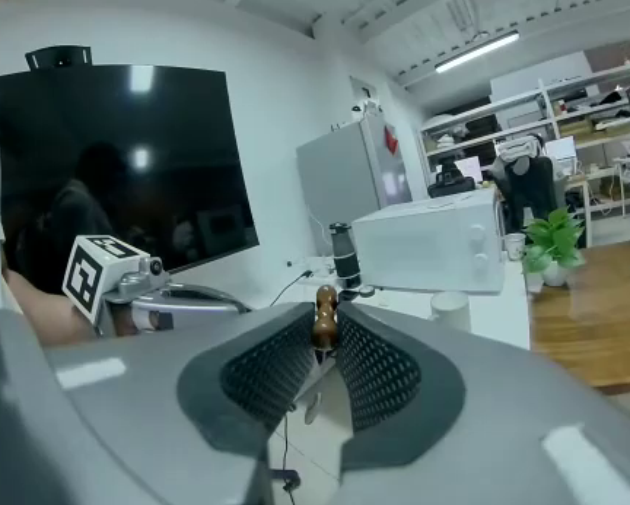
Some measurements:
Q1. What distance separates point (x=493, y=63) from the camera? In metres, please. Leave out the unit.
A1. 1.981

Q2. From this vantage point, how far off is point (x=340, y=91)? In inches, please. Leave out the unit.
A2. 61.8

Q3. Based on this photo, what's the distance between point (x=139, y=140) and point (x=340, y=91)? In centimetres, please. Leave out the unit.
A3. 168.6

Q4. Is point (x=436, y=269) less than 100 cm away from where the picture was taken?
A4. yes

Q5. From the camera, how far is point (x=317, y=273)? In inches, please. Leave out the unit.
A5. 39.9

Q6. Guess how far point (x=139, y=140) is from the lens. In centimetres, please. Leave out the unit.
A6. 52.2

